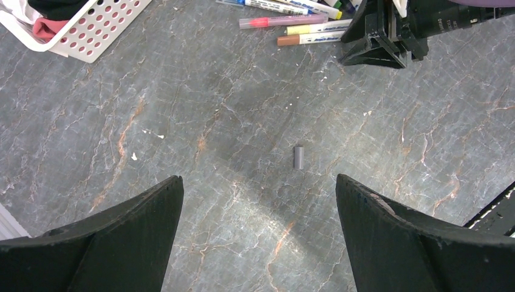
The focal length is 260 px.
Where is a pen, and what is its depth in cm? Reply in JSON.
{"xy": [313, 18], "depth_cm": 34.7}
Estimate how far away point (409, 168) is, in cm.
36.6
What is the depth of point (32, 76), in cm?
36.1
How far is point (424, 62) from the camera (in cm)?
36.4
